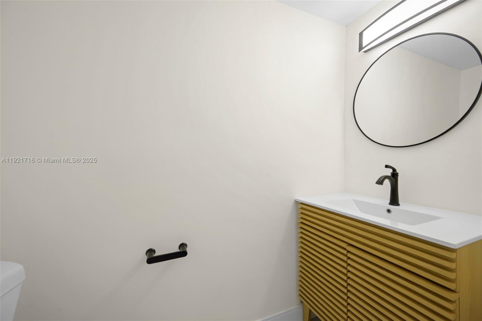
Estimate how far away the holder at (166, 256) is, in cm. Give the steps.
Endpoints: (146, 257), (187, 249)
Real size: about 20.4 cm
Apparent size = sqrt((187 - 146)^2 + (257 - 249)^2) = 42 px
Focal length: about 190 px
Depth = focal length * real size / apparent size = 190 * 20.4 / 42 = 92.3 cm
